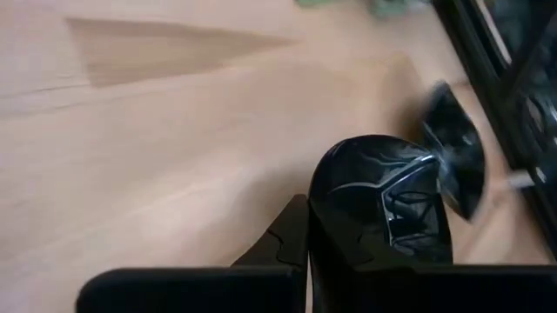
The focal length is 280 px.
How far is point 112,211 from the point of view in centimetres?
10.0

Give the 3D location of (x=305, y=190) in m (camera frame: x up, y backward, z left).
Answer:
(-0.018, -0.149, -0.012)

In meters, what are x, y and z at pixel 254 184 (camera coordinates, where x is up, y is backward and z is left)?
(-0.013, -0.134, 0.014)

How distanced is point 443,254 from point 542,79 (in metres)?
0.292

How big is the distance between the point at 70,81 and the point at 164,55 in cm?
3.9

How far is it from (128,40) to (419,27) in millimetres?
274

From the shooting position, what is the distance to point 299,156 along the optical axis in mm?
154

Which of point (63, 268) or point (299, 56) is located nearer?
point (63, 268)

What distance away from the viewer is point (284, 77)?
164mm

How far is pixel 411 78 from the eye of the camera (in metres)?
0.244

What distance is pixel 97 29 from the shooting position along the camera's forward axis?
0.375 ft

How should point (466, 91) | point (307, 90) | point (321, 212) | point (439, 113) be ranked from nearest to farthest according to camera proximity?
point (321, 212), point (307, 90), point (439, 113), point (466, 91)

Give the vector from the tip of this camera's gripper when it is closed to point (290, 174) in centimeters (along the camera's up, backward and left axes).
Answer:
(0.9, -3.8, 0.7)

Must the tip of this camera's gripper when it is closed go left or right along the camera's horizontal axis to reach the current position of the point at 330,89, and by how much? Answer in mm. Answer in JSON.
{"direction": "right", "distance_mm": 20}

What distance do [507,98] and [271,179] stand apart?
0.306 metres

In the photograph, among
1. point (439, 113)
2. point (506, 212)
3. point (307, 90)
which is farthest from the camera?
point (506, 212)

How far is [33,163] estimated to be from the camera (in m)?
0.092

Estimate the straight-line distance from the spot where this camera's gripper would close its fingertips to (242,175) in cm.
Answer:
3.9

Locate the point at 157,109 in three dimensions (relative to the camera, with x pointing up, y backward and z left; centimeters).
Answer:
(2.0, -11.9, 5.3)

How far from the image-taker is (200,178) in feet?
0.396

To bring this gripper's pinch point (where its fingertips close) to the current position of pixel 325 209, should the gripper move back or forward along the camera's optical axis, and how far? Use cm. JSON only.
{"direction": "back", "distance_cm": 1.9}

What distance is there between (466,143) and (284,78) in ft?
0.490

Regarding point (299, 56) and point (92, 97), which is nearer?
point (92, 97)

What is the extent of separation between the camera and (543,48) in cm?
26.5

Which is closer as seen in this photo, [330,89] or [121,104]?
[121,104]

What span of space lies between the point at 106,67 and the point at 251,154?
70 millimetres

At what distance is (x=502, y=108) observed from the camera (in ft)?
1.004
